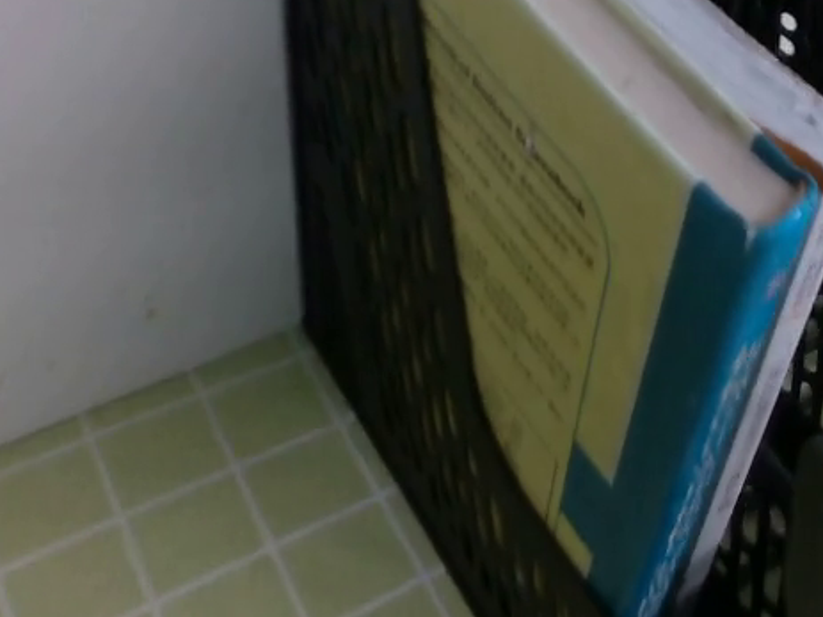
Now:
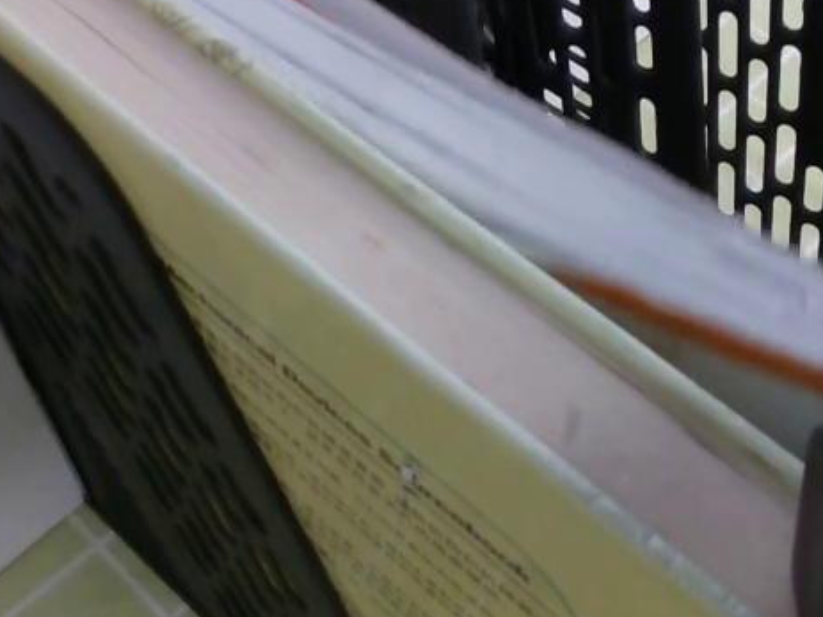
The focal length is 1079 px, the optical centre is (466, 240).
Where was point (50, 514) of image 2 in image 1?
[277, 321]
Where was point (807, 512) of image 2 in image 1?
on the gripper
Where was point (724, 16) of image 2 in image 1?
out of view
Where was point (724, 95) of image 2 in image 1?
out of view
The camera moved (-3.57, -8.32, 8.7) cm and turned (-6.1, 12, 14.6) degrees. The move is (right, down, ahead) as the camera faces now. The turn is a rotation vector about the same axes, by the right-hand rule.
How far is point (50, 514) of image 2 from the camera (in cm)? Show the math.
Same point in image 1: (277, 321)
Lens distortion: small
Without the rotation = (277, 321) rotated by (6.1, -12, -14.6) degrees = (49, 285)
Disparity in y = 285 − 514 = -229 px
Pixels from centre = 285 − 240 = 45 px
Depth = (focal length × move down − pixels from centre × move ahead) ÷ disparity = (1079 × (-8.32) − 45 × 8.7) ÷ (-229) = (-8977.28 − 391.5) ÷ (-229) = -9368.78 ÷ (-229) = 40.9 cm
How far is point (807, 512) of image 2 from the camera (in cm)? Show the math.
Same point in image 1: it moves with the camera, so can't triangulate
Depth by eye ≈ 11.3 cm
